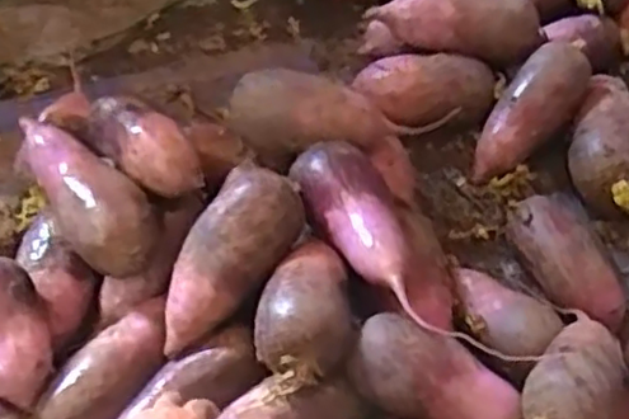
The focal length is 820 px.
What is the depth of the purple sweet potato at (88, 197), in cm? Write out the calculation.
Edge pixels: (19, 122), (151, 255)
Physical span ≈ 16.2 cm
Span in the image = √((151 − 19)² + (255 − 122)²) = 187 px
Depth = focal length × physical span ÷ span in the image = 820 × 16.2 ÷ 187 = 71.0 cm
